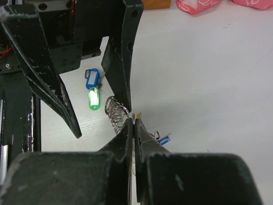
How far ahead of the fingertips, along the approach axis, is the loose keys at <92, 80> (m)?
0.177
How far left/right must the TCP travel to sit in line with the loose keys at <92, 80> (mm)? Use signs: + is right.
-90
